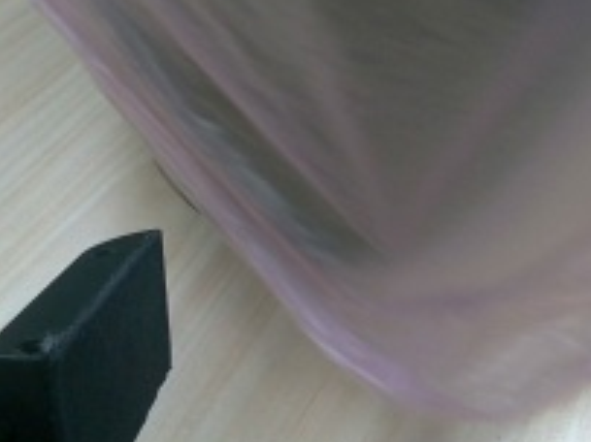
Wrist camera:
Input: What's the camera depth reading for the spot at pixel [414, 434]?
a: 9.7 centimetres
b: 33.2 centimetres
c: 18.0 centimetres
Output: c
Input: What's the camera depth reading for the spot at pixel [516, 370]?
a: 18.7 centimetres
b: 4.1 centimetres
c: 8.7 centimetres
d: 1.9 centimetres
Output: a
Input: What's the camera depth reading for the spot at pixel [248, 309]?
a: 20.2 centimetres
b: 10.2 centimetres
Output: a
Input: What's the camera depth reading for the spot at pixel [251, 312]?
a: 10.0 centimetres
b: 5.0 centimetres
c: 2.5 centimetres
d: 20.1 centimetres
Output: d
